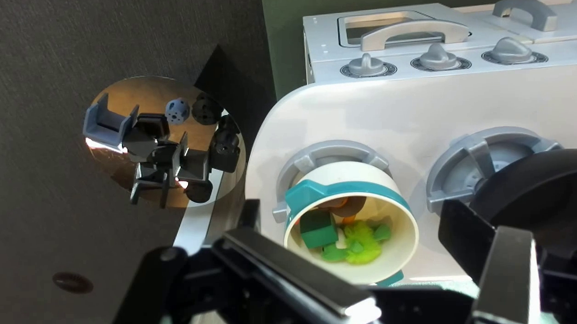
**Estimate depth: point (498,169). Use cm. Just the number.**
35

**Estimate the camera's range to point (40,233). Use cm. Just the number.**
171

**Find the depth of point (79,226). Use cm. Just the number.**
168

